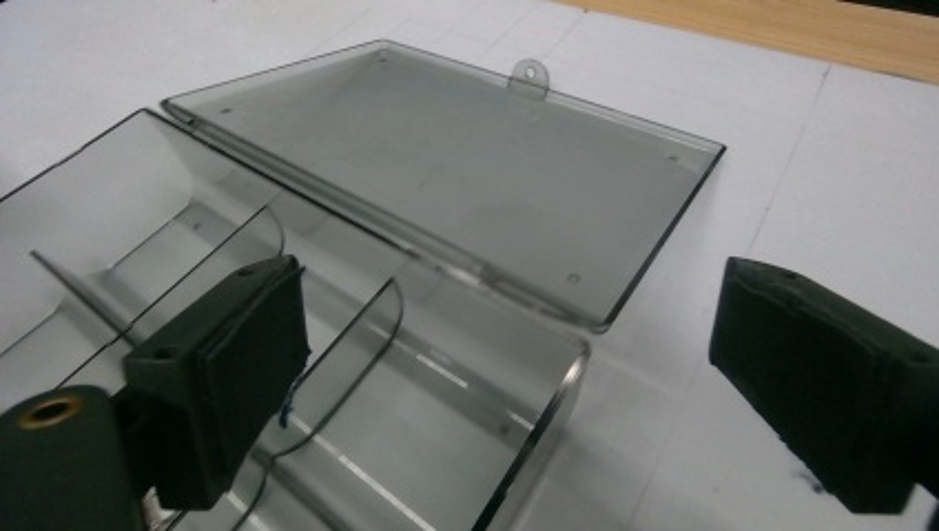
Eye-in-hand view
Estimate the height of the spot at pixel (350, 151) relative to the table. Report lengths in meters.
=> 0.000 m.
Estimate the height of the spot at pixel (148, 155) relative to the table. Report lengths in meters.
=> 0.029 m.
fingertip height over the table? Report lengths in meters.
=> 0.044 m.
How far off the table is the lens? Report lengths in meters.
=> 0.142 m.
